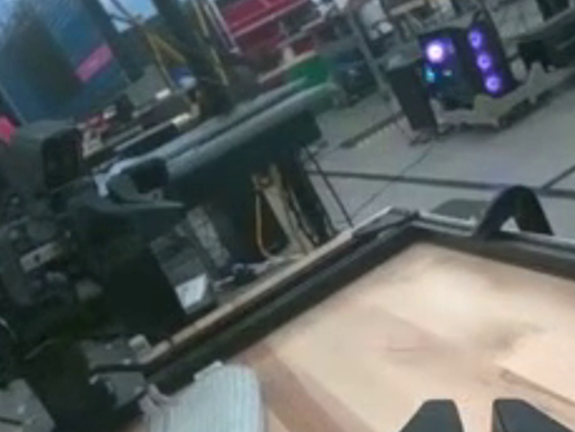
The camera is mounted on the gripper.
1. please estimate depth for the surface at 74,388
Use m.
0.757 m.
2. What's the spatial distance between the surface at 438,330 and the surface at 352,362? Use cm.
7.5 cm.
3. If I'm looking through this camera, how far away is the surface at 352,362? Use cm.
63.9 cm.
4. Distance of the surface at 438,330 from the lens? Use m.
0.611 m.
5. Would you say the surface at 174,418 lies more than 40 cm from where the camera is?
Yes.
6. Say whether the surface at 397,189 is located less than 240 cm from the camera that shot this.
No.
